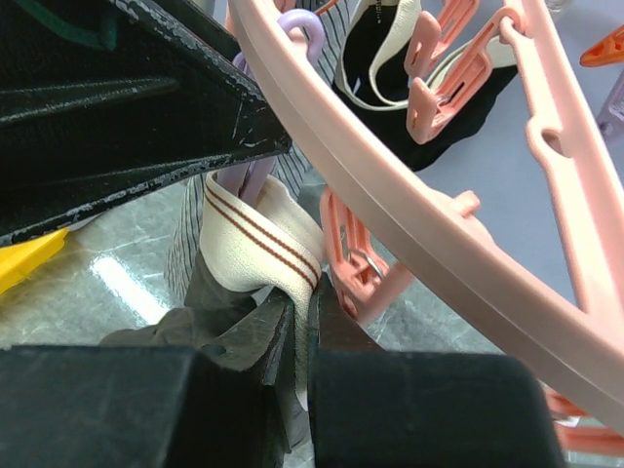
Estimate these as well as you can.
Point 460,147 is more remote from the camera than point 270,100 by 40.3 centimeters.
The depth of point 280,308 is 10.1 centimeters.
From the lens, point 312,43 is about 9.7 centimeters away.
